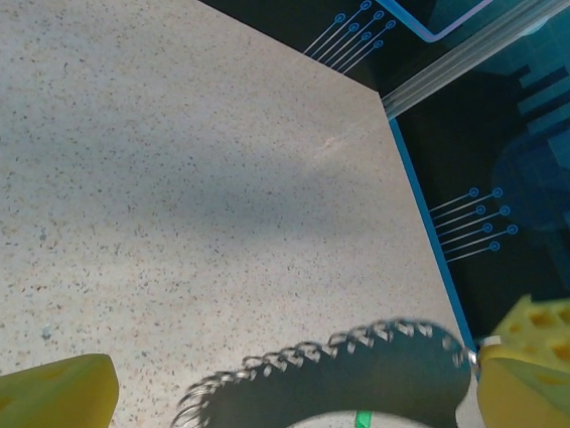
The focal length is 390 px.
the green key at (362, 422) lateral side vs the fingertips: right
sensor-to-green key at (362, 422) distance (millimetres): 446
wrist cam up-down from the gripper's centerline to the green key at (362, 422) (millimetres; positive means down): 323
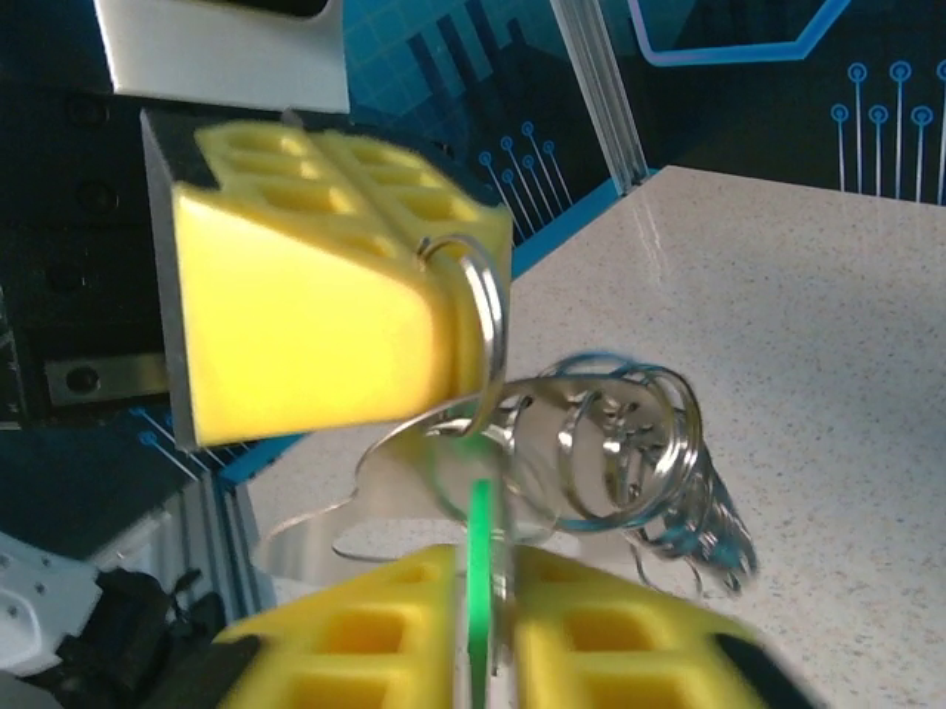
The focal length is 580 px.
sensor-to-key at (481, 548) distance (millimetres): 73
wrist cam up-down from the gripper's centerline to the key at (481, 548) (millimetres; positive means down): -18
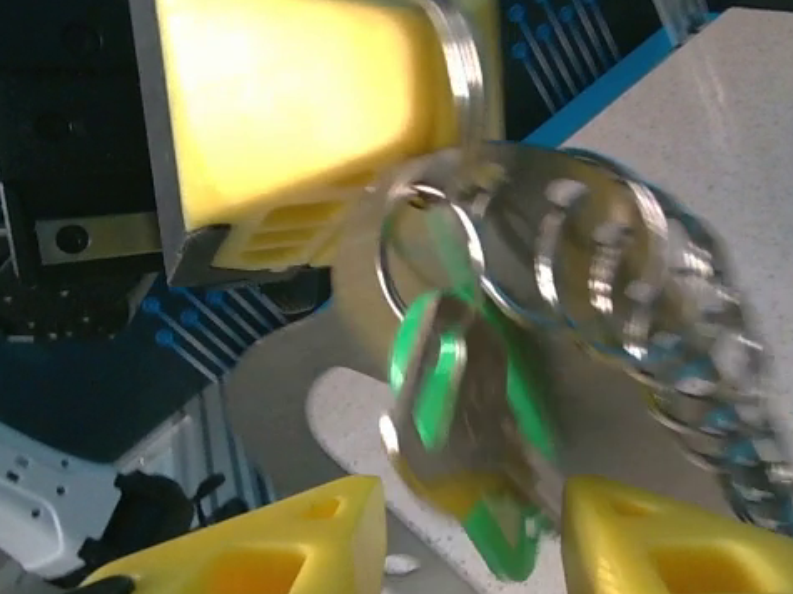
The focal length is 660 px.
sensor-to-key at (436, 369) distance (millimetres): 77
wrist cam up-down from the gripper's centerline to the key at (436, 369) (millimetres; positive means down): -27
